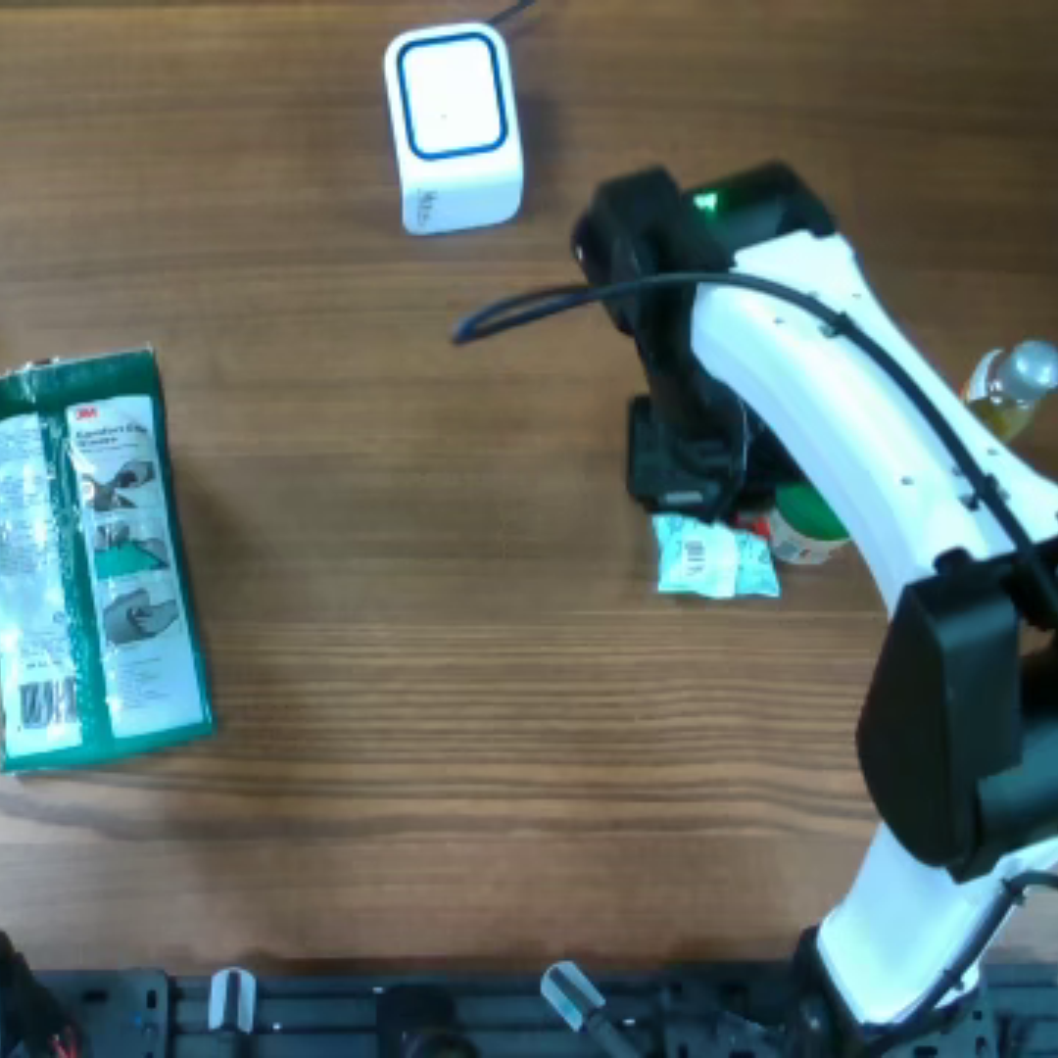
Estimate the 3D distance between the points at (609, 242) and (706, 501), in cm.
15.4
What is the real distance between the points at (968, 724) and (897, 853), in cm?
13.2
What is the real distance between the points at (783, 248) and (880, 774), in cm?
22.2
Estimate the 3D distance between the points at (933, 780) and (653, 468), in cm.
30.2
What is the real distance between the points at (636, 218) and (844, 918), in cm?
35.4
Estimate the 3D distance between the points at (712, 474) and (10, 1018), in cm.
47.3
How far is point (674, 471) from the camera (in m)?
0.75
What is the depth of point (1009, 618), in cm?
44.8
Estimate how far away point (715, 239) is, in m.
0.58
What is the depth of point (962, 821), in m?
0.48
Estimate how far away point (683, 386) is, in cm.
65.8
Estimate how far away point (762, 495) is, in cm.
74.4
